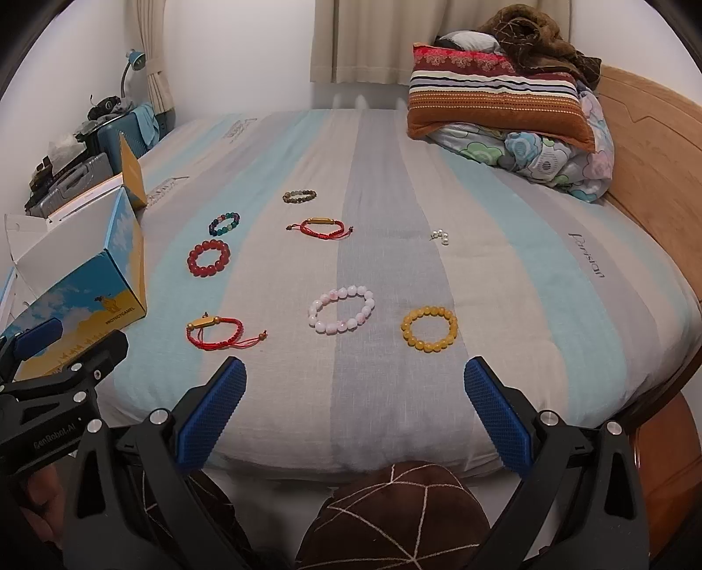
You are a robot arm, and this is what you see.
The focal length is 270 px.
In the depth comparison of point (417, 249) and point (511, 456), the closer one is point (511, 456).
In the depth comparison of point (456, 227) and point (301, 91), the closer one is point (456, 227).
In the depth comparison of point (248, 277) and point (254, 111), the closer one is point (248, 277).
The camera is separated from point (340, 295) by 323 mm.
